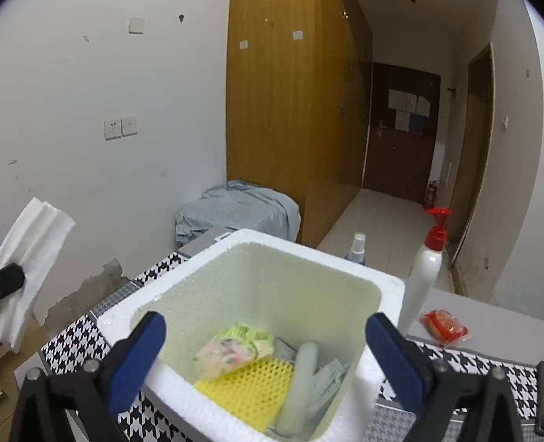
the floral pouch at pixel x=230, y=349/the white pump bottle at pixel x=424, y=268 farther from lens ... The white pump bottle
sensor-to-spot at x=122, y=262 distance ... 1.049 m
the spot at x=349, y=270 vs the red packet at pixel x=444, y=327 nearer ... The spot at x=349, y=270
closer one (the white foam box at pixel x=383, y=288, the small spray bottle at pixel x=357, y=246) ... The white foam box
the spot at x=128, y=68 observed depth ... 0.794 m
depth to the spot at x=326, y=215 ... 2.040 m
farther target (the spot at x=448, y=241, the spot at x=306, y=56) ... The spot at x=448, y=241
